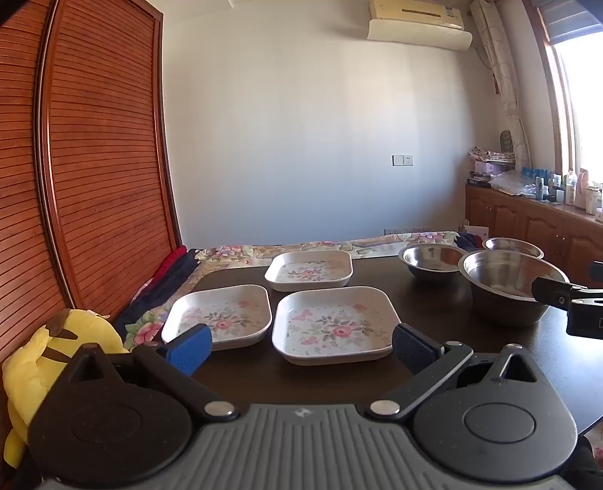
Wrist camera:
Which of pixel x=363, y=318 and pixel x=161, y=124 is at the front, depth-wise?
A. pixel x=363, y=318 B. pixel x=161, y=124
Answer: A
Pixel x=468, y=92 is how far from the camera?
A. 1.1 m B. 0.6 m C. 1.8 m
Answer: C
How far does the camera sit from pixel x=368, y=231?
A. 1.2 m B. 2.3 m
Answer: B
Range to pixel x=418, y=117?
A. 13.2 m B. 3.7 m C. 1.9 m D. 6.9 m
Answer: C
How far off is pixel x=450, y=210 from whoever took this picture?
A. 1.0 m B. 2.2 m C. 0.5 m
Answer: B
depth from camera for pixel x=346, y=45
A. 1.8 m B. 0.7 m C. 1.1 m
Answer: A
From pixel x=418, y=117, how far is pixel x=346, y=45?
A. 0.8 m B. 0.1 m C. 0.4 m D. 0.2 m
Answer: A
